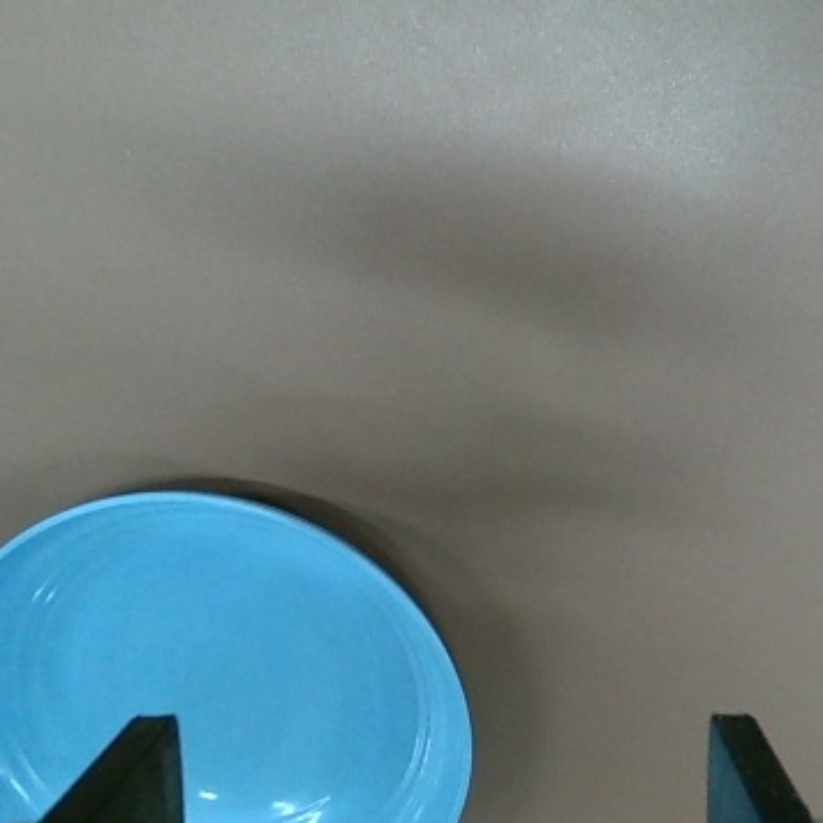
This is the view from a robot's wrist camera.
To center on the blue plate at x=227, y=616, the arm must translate left.
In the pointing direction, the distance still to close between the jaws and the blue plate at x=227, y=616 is 16.8 centimeters.
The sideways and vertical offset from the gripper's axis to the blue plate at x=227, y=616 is 9.3 centimeters left and 3.5 centimeters down.
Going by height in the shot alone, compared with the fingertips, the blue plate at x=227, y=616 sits higher.
